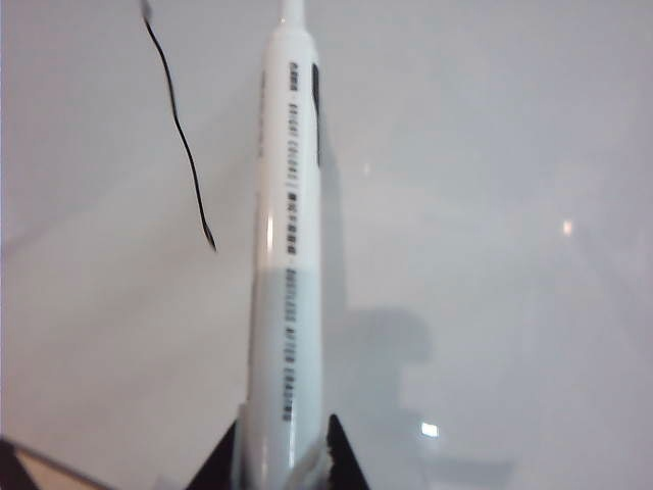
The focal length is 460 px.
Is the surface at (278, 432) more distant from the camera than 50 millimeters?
Yes
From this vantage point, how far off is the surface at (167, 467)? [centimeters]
49.7 centimeters
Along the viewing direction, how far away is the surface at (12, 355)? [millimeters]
524 millimeters
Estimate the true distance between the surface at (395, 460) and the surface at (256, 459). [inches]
11.3 inches
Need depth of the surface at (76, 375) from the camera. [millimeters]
497 millimeters
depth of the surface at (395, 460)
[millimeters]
341 millimeters
